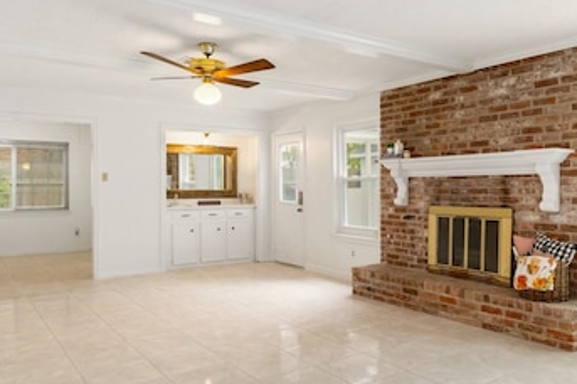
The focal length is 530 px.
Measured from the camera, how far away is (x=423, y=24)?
3755 millimetres

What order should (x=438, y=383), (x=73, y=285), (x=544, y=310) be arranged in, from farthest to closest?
(x=73, y=285) > (x=544, y=310) > (x=438, y=383)

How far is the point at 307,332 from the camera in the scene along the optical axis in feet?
14.1

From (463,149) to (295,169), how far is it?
11.1ft

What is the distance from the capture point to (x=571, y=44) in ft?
13.3

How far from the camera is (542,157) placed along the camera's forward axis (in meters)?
4.13

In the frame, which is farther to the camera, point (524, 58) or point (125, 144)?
point (125, 144)

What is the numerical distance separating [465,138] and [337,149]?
2103 millimetres

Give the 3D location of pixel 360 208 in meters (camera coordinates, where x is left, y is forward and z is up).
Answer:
(-0.93, 6.68, -0.20)

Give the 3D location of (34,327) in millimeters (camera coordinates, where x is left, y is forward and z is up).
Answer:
(2144, 4632, -1143)

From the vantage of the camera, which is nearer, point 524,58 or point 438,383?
point 438,383

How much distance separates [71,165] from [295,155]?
4.37 metres

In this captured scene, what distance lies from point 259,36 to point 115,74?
2183 millimetres

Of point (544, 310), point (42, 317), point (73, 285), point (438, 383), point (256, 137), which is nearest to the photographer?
point (438, 383)

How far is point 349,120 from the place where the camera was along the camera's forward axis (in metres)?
6.57

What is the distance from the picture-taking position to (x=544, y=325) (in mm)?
3830

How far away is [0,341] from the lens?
4273mm

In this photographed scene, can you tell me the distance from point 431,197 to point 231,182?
4.40m

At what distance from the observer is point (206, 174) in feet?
29.0

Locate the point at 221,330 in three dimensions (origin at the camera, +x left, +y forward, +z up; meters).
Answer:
(0.54, 4.41, -1.14)

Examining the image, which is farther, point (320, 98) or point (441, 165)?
point (320, 98)

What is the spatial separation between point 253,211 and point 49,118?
318 centimetres

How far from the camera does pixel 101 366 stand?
3630mm
